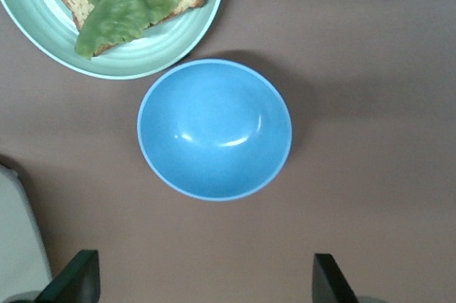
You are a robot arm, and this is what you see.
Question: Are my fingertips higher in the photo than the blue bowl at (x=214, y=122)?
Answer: No.

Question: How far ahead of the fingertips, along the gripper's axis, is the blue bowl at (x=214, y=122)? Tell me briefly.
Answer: The blue bowl at (x=214, y=122): 19.8 centimeters.

